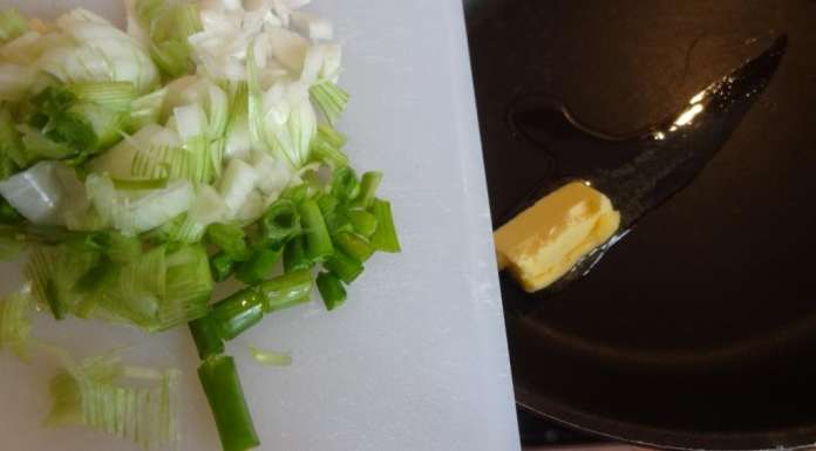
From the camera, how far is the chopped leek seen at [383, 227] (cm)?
Around 34.4cm.

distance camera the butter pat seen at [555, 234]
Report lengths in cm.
The depth is 39.5cm.

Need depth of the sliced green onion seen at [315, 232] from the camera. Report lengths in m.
Maybe 0.332m.

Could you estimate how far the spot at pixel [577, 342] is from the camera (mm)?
Looks like 400mm.

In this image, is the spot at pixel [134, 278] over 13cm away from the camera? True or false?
True

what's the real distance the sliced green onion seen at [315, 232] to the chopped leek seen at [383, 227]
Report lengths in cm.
Looks like 2.2cm.

